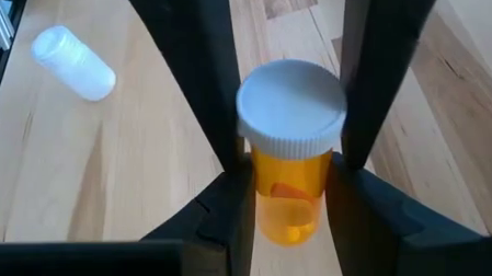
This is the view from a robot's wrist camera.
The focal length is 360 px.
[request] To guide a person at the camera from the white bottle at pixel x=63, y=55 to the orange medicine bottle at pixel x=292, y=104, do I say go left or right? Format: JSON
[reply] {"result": "right"}
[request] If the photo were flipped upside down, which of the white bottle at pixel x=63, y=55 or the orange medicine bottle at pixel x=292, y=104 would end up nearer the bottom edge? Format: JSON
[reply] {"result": "the white bottle"}
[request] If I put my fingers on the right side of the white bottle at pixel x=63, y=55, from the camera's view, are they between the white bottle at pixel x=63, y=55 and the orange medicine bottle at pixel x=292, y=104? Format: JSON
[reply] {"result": "yes"}
